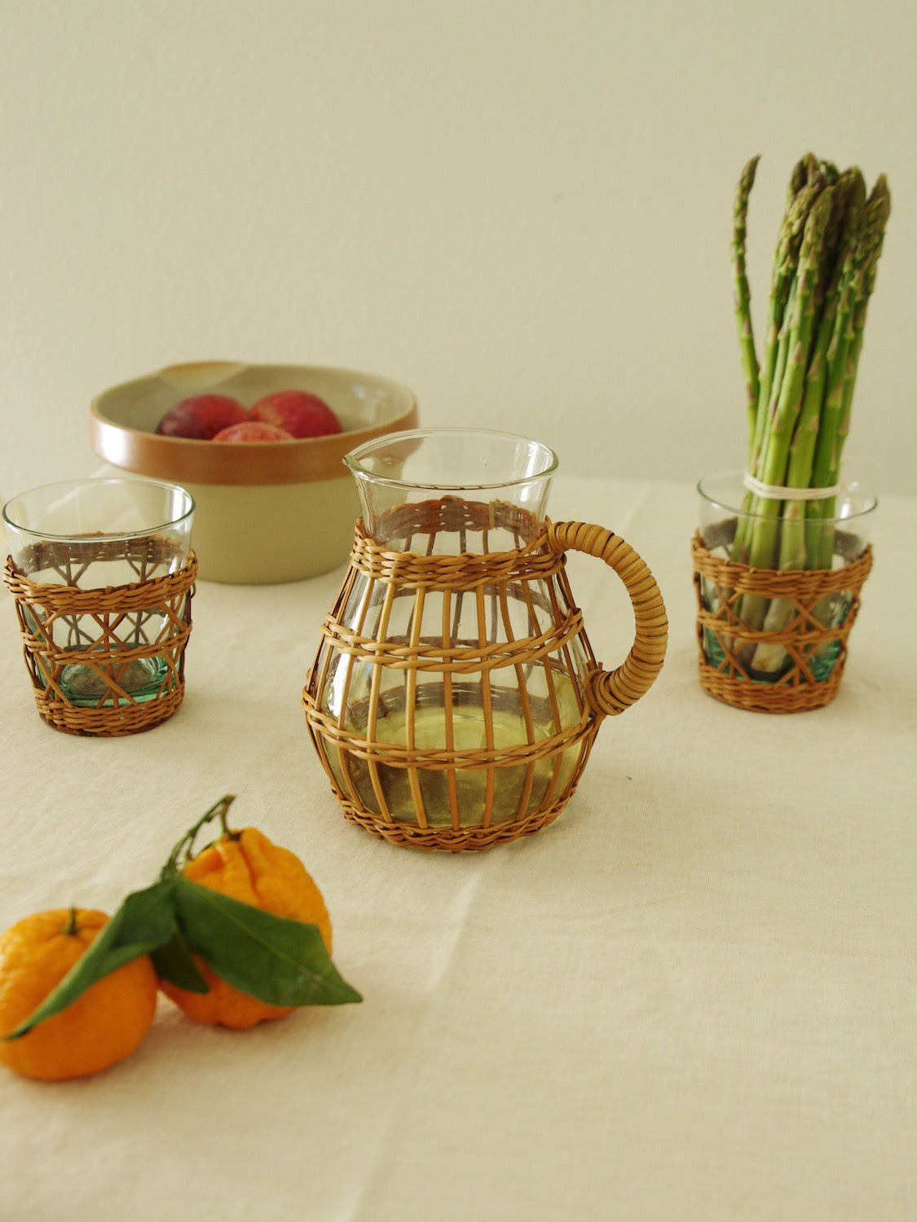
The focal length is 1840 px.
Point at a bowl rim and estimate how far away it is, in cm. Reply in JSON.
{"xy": [239, 456], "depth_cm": 105.8}
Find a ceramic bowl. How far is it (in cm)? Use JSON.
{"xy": [253, 478], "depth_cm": 106.3}
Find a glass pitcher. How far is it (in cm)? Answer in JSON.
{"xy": [465, 645], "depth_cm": 79.1}
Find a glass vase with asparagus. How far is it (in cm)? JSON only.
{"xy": [801, 373], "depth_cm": 90.3}
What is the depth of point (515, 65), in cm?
144.8
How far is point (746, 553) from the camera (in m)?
0.938
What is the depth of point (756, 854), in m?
0.816
